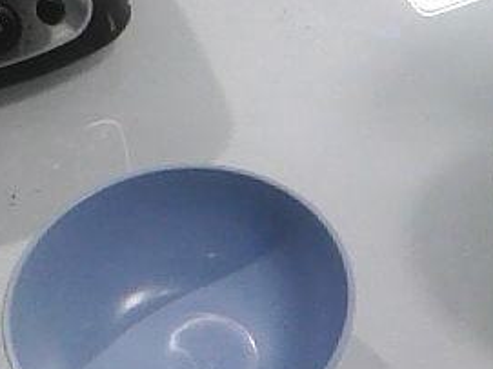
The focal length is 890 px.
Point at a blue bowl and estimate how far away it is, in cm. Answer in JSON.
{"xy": [179, 308], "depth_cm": 39.6}
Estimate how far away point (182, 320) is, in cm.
39.3
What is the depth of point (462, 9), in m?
0.509
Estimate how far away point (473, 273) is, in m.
0.405
